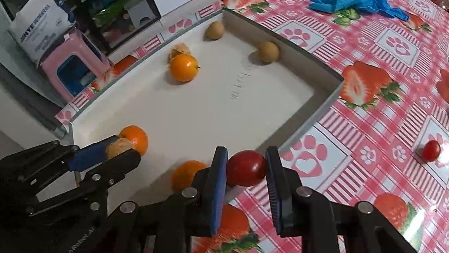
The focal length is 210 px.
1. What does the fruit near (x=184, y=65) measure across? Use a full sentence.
To fit around the fruit near (x=184, y=65), the fingers should spread 35 mm.
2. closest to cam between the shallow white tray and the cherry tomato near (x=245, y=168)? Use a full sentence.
The nearer to the camera, of the shallow white tray and the cherry tomato near (x=245, y=168), is the cherry tomato.
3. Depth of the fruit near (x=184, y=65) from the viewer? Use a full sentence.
The estimated depth of the fruit near (x=184, y=65) from the camera is 234 mm.
